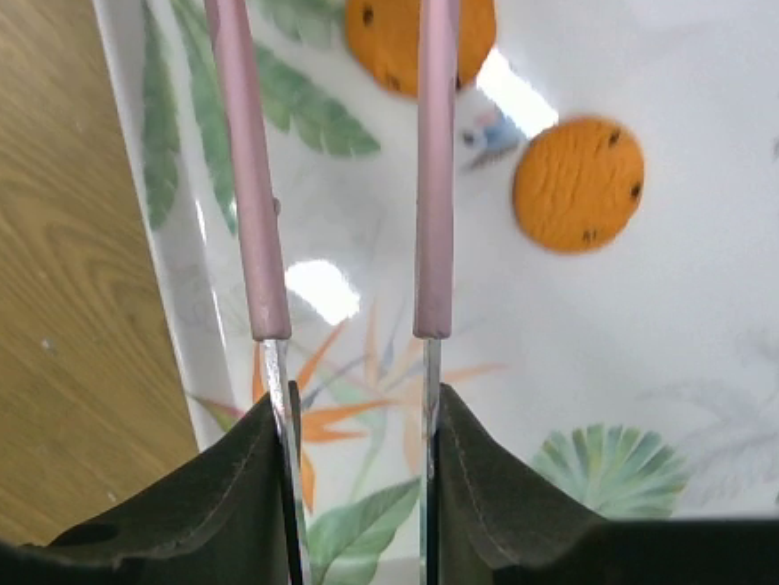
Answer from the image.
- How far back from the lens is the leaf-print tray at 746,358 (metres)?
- 0.252m
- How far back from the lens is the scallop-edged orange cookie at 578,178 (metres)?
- 0.214m
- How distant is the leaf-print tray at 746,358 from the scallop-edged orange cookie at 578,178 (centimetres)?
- 10.0cm
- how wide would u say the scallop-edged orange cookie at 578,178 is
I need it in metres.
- 0.040m
